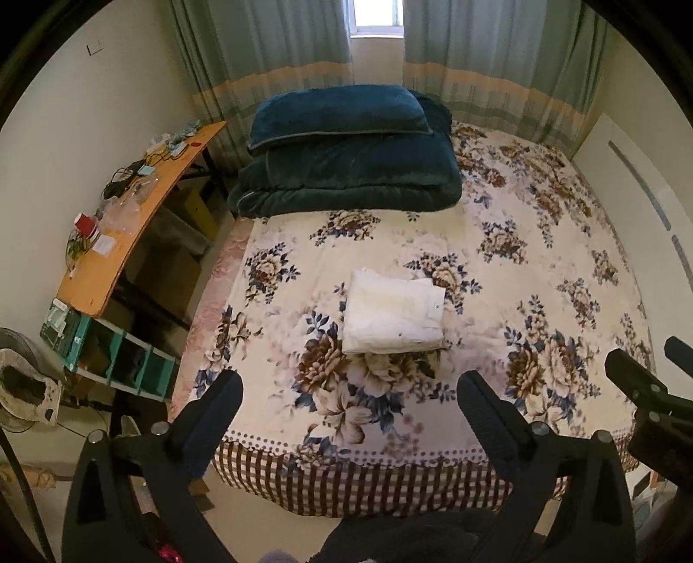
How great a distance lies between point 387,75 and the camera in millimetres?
1179

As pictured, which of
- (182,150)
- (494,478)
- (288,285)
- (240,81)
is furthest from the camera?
(240,81)

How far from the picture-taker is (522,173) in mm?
973

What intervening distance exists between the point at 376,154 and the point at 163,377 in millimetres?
1345

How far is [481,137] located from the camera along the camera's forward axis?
110.8 centimetres

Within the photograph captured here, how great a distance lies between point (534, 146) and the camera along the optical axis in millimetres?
1102

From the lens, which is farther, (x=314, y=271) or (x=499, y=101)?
(x=499, y=101)

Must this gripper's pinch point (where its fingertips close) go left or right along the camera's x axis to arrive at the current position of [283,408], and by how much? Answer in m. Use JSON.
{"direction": "left", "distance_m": 0.161}

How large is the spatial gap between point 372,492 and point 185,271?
4.541 ft

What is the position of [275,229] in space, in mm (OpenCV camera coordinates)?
(-255, -225, 891)

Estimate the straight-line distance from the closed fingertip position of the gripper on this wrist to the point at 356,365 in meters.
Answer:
0.528

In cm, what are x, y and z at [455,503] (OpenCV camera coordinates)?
(24.8, 48.5, 43.5)

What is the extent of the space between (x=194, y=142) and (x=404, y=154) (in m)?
1.017

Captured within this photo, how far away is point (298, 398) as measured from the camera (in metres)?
0.610

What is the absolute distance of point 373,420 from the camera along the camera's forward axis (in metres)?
0.569

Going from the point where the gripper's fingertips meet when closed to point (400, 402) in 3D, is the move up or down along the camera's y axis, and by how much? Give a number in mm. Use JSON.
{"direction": "down", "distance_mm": 221}

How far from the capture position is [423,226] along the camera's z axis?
33.55 inches

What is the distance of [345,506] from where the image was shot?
0.469 m

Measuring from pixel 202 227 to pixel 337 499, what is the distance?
61.72 inches

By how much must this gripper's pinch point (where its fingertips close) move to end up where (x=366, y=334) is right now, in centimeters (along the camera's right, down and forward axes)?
(4.3, 6.1, 49.2)

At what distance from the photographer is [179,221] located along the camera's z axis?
1.202 meters

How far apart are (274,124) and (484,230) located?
83.4cm

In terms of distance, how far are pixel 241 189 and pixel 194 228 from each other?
720 mm

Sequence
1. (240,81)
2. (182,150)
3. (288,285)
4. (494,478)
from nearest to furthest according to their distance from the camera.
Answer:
1. (494,478)
2. (288,285)
3. (182,150)
4. (240,81)

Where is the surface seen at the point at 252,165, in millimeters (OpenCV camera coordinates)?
(-339, -455, 823)

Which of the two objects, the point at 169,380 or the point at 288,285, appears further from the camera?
the point at 169,380

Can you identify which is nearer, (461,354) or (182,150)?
(461,354)
